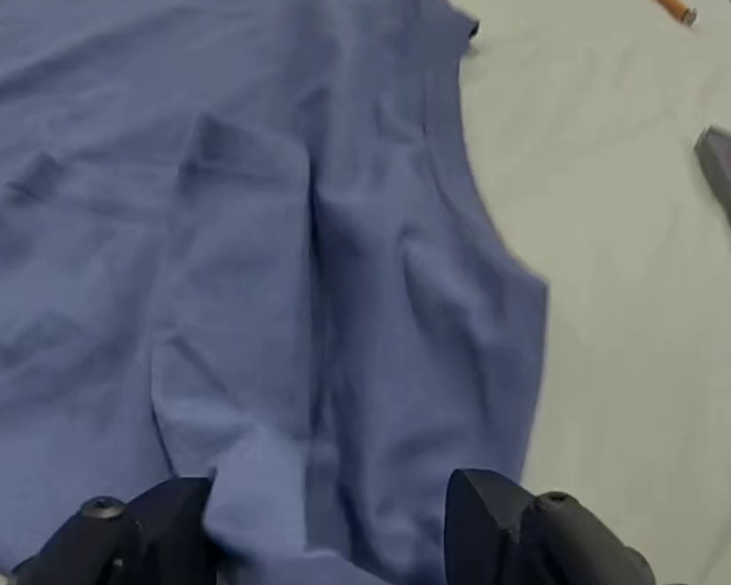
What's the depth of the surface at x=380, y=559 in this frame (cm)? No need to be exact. Around 10cm.
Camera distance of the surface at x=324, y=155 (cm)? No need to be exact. The camera is 20cm from the surface at x=324, y=155.
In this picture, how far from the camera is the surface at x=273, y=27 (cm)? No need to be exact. Approximately 27cm.
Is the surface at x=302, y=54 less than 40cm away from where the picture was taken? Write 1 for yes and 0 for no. 1
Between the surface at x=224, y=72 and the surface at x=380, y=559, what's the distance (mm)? My estimate is 231mm.
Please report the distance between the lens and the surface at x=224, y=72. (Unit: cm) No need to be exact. Approximately 24cm.
